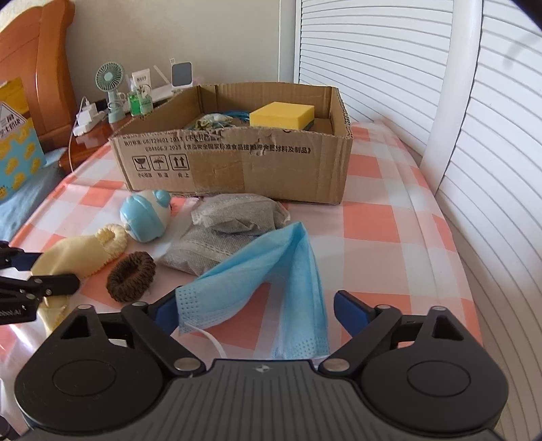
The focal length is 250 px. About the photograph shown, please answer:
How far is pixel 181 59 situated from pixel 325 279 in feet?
3.106

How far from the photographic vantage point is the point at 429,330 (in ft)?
0.230

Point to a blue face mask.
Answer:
(271,271)

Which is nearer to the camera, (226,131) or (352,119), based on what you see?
(226,131)

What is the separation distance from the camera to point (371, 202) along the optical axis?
250mm

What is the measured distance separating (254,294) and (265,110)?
258mm

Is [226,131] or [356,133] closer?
[226,131]

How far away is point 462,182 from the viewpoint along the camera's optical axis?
10.00 inches

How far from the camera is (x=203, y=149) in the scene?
0.220 metres

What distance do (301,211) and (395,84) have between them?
0.362 meters

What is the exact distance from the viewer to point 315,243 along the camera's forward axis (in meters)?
0.214

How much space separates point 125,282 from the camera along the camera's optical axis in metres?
0.172

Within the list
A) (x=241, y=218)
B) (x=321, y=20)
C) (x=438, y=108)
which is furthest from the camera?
(x=321, y=20)

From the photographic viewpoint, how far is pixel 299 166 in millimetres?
217

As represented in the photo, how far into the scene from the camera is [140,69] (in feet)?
2.376

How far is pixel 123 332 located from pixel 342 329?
0.437 feet

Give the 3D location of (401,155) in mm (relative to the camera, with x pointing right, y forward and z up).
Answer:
(210, 333, 116)

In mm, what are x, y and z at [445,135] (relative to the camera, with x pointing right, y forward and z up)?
(248, 261, 132)
